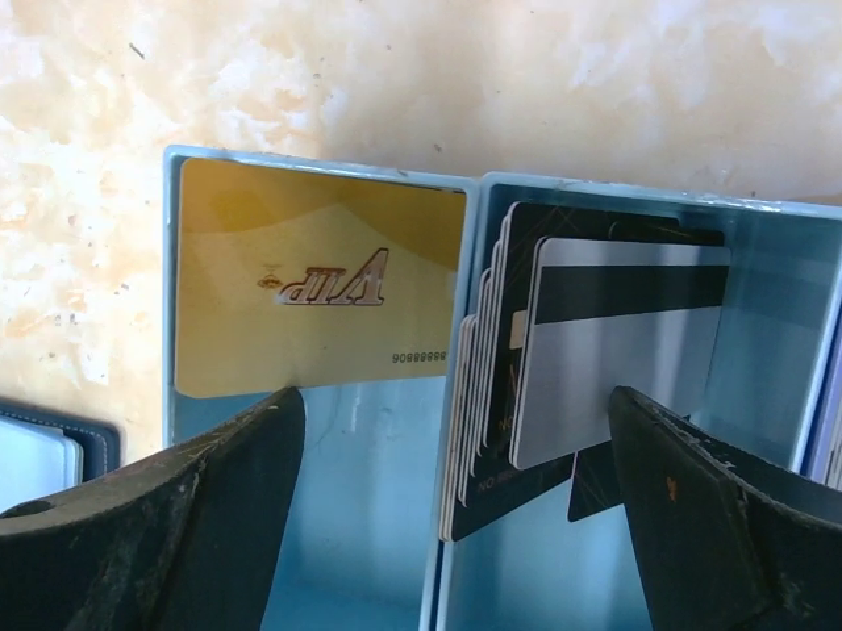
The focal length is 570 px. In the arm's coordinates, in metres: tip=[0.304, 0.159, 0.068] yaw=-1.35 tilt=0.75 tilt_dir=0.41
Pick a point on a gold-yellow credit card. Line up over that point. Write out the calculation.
Gold-yellow credit card: at (317, 253)
Spot straight below the gripper: (456, 397)
Offset right in the image ≈ -0.033 m
Offset up in the image ≈ 0.037 m
Image right, in the arm's axes = (cos(yaw), sin(yaw)) = (cos(-1.35), sin(-1.35)) = (0.219, -0.976)
Image up, in the arm's axes = (-sin(yaw), cos(yaw)) = (0.976, 0.219)
Move = offset right · image right + offset up · image up = -0.033 · (0.219, -0.976) + 0.037 · (0.976, 0.219) = (0.029, 0.040) m
New position = tip + move = (0.304, 0.159) + (0.029, 0.040) = (0.333, 0.199) m
Length of the move = √(0.029² + 0.040²) = 0.049 m
Lined up already (within 0.02 m)? 0.049 ≥ 0.02, so no
